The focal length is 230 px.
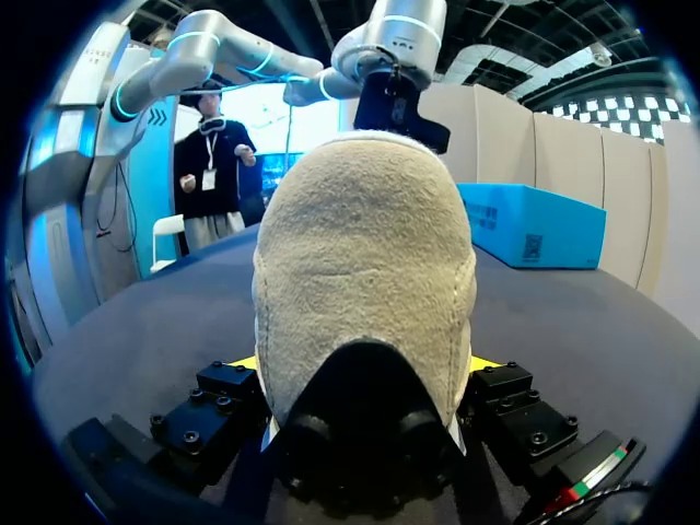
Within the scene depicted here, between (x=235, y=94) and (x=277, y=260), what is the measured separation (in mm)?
2107

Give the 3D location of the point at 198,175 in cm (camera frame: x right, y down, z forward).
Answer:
(-94.4, -52.8, 96.8)

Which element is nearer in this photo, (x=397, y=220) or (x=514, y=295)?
(x=397, y=220)

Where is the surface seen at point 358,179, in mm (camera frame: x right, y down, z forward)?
(-2, -25, 62)

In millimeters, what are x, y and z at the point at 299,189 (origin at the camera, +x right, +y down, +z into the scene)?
(-20, -24, 65)

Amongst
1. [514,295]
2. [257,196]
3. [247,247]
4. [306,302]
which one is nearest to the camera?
[306,302]

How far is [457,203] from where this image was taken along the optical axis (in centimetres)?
7.1

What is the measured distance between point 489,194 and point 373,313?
17.92 inches

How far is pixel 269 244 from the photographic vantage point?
69 mm

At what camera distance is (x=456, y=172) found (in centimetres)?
161.9

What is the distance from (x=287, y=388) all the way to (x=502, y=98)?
2.37m

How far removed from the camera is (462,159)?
156.6 cm

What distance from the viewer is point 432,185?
65 millimetres

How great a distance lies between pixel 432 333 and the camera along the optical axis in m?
0.06

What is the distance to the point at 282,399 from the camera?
0.06m

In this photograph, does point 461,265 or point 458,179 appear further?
point 458,179

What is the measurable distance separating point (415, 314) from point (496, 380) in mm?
44

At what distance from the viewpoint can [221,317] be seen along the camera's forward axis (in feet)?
0.62

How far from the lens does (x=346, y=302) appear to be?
2.37 inches

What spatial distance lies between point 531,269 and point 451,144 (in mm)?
1626

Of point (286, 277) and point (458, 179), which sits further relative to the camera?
point (458, 179)

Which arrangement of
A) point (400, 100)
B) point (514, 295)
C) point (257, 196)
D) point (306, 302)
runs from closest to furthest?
1. point (306, 302)
2. point (400, 100)
3. point (514, 295)
4. point (257, 196)

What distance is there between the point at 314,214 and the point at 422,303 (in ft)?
0.13
